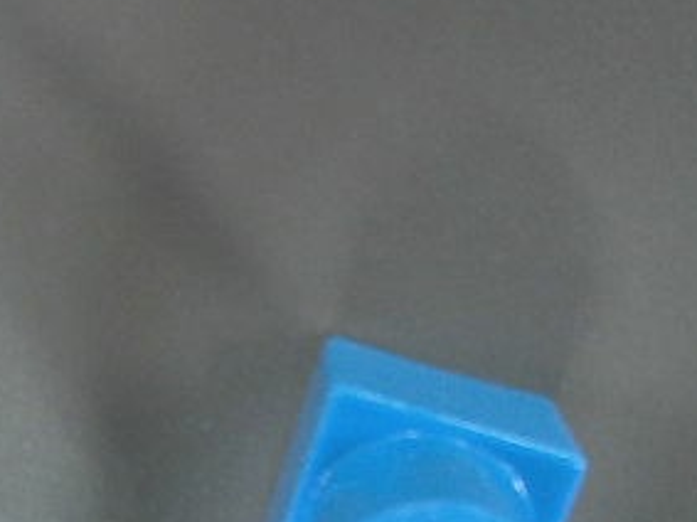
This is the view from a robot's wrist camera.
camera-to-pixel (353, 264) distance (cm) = 15.0
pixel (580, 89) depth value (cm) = 14.6
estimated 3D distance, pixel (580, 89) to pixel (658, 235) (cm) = 2.2
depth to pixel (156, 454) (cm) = 15.6
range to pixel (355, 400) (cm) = 13.6
